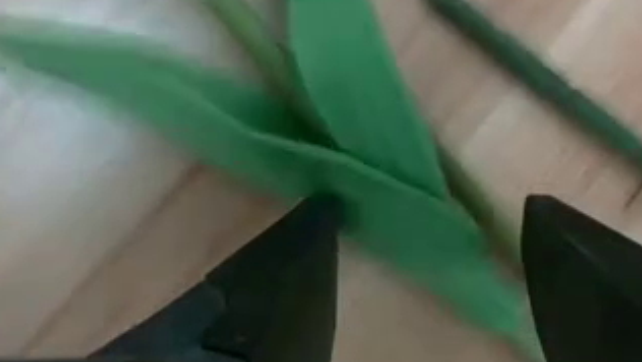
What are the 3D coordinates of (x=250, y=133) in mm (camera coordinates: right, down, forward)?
(-11, -8, 108)

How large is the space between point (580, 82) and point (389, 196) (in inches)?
1.80

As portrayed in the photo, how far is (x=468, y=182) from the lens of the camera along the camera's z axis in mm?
119

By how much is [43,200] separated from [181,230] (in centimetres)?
2.2

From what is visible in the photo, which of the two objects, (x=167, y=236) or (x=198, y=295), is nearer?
(x=198, y=295)

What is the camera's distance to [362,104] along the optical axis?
10.8 cm

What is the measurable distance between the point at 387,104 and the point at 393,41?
0.045 feet

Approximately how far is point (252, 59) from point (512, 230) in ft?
0.186

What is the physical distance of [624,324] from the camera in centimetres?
7.1

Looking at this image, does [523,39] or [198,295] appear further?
[523,39]

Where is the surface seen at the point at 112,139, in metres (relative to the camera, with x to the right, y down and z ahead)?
(-0.033, -0.007, 0.108)

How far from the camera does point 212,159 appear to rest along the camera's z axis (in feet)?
0.364

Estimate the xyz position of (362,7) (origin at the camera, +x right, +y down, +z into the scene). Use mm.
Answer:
(7, -29, 108)

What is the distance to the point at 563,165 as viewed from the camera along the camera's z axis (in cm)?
12.2

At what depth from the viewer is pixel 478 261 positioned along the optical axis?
0.384 feet

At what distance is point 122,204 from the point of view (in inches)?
4.29

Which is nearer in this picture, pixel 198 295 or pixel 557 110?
pixel 198 295

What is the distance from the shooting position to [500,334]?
0.122 metres

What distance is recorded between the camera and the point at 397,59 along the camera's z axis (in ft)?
0.379

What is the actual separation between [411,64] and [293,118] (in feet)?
0.077

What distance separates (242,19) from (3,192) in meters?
0.046
